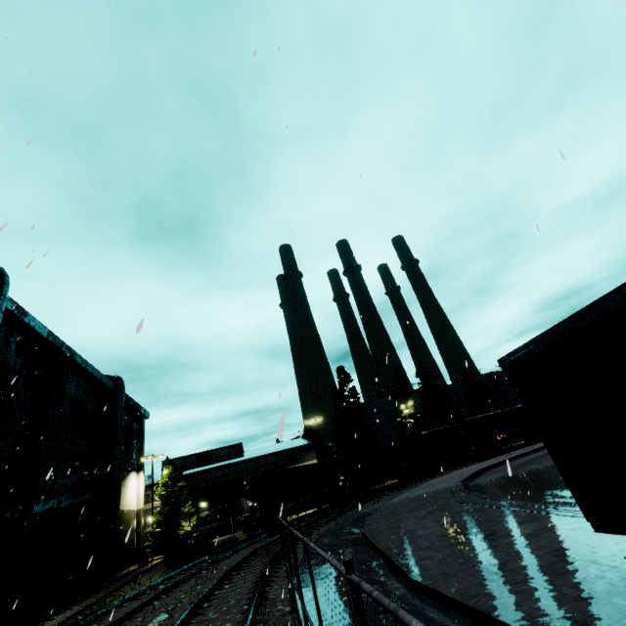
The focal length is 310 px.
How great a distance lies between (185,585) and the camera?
14438 mm

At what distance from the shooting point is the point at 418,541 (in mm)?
10641

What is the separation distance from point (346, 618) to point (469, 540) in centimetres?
454

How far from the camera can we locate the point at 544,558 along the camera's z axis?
6.65 meters

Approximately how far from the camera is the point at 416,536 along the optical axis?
11.4 m

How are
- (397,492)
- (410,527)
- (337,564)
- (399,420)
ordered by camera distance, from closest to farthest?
(337,564) < (410,527) < (397,492) < (399,420)

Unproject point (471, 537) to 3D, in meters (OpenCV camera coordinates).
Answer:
(4.78, 6.75, 9.41)

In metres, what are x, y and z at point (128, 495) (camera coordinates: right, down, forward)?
(-19.38, 19.18, 32.91)

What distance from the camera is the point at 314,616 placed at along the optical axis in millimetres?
7395

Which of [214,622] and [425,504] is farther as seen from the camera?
[425,504]

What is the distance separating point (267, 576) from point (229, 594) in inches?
53.2

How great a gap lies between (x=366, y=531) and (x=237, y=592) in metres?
6.60

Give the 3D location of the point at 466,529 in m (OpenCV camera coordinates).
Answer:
(5.10, 7.21, 10.42)

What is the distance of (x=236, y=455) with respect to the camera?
44.7 meters

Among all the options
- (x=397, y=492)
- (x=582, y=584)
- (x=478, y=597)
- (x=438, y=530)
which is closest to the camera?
(x=582, y=584)

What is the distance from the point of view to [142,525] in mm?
34156

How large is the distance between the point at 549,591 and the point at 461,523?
6824 mm

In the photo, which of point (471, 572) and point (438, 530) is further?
point (438, 530)

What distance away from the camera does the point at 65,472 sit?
73.1 feet

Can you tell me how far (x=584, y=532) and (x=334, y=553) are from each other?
9410 millimetres

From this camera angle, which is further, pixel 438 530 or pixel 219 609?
pixel 438 530

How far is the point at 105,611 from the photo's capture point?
12.8m

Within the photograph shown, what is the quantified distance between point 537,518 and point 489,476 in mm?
17774
